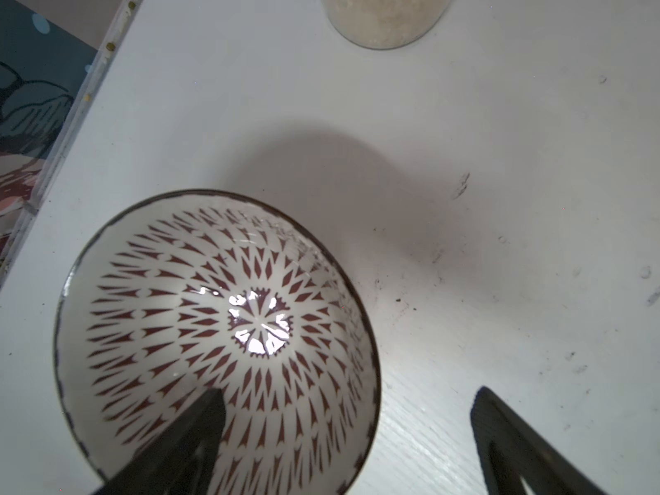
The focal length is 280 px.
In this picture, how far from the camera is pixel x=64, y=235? around 0.171 metres
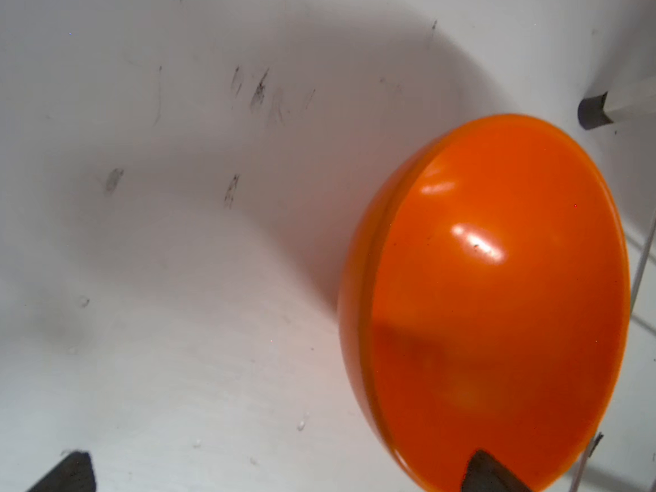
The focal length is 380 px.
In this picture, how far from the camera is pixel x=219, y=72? around 0.134 metres
